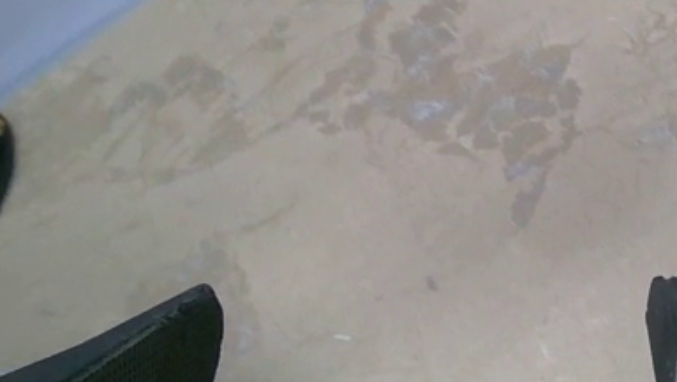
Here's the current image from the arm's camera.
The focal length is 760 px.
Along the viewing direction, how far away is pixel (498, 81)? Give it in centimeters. About 43.2 centimeters.
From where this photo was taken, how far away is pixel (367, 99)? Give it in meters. About 0.465 meters.
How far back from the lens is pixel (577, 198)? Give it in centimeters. About 37.9 centimeters.
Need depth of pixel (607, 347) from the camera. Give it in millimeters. About 340 millimeters.
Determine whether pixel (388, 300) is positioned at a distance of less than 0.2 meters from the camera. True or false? False.
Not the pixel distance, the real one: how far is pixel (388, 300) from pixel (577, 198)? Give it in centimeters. About 11.1 centimeters.
